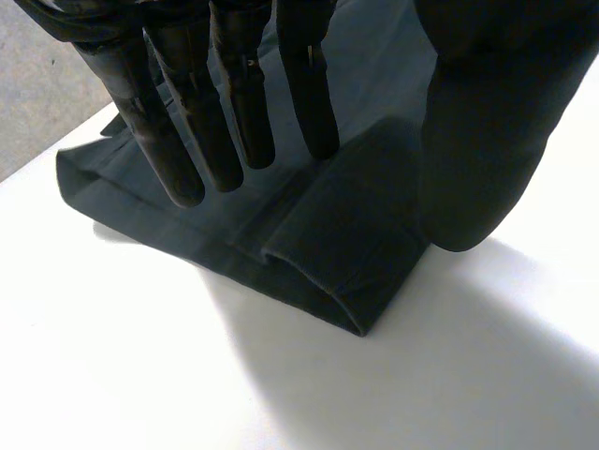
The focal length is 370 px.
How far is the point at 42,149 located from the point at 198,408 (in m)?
0.710

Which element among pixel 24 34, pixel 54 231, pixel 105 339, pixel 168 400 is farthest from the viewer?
pixel 24 34

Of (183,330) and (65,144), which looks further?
(65,144)

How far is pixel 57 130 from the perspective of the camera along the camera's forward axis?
25.89 inches

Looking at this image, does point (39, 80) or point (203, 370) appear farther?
point (39, 80)

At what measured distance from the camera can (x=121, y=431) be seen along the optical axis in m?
0.132

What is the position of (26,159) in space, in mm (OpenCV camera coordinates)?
(-488, -122, 649)

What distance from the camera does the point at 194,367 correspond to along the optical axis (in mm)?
139

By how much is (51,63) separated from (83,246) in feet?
1.775

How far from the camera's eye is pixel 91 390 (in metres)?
0.154

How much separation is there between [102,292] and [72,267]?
0.055 m

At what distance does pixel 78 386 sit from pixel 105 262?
3.29 inches

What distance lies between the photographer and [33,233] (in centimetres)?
32.7

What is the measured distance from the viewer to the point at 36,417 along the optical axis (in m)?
0.156

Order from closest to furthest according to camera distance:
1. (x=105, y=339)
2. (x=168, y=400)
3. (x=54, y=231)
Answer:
(x=168, y=400)
(x=105, y=339)
(x=54, y=231)

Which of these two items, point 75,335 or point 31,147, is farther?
point 31,147

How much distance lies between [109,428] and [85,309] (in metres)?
0.084

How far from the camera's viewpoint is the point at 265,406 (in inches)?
4.64

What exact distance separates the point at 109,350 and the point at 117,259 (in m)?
0.067

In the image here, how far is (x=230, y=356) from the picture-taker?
0.136 m

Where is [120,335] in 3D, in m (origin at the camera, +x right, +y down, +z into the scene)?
(-0.084, 0.050, 0.171)

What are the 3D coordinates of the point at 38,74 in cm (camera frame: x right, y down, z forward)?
(-44.1, -25.9, 61.5)

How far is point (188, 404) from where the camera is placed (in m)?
0.129
